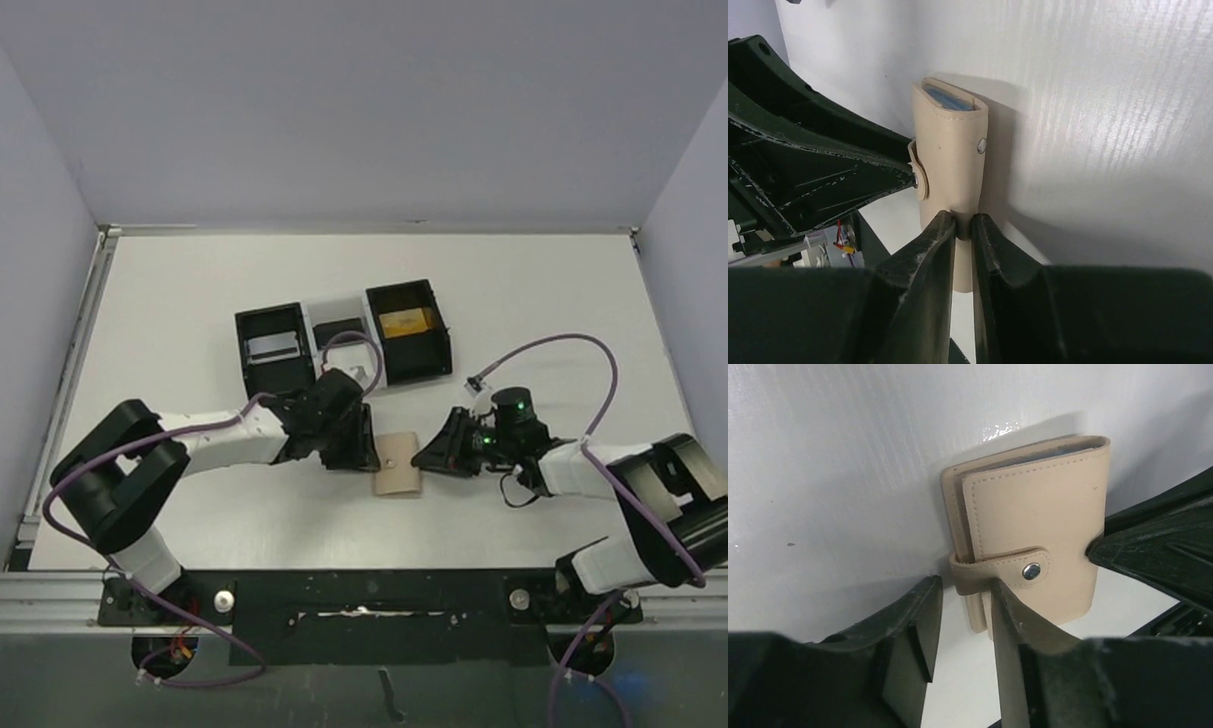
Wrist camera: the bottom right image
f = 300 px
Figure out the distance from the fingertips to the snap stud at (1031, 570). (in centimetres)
3.5 cm.
